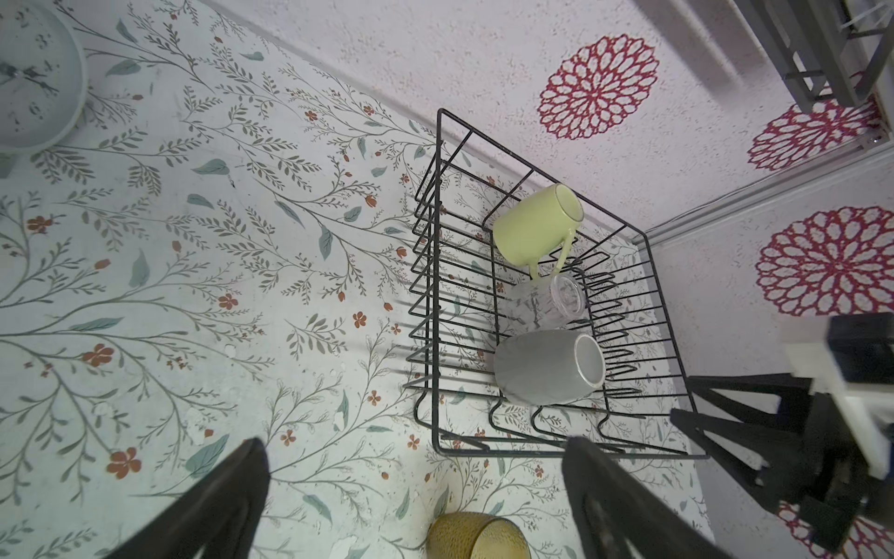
If a perception system reported the grey mug located at [546, 368]'s side relative to the gripper in the camera view with left and right swapped by a bug, which side would it report, right or left?
left
From the wrist camera's view, if the gripper slides left, is it moving away from or toward the lime-green mug located at [534, 225]?
away from
Using top-left origin pixel coordinates, which of the lime-green mug located at [534, 225] or the amber tumbler has the minimum vertical coordinate?
the lime-green mug
Comparing closeness to the camera, which of these claims is accurate: the lime-green mug located at [534, 225] is nearer or the amber tumbler is nearer?
the amber tumbler is nearer
